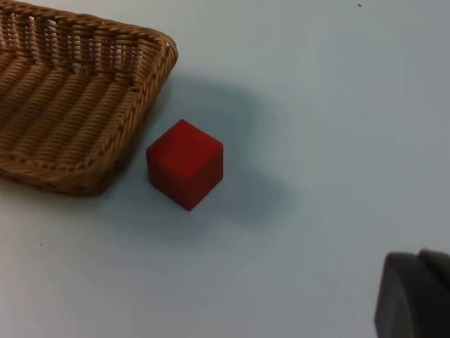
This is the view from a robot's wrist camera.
Let me know whether the cube exceeds 3.4in in width. (yes/no)
No.
closest to cam between the cube and the basket? Reply in plain English.
Looking at the cube and the basket, the camera sits closer to the cube.
how far away is the basket at (52, 100) from the cube at (186, 164)
Reply in plain English.
From the cube to the basket it is 8in.
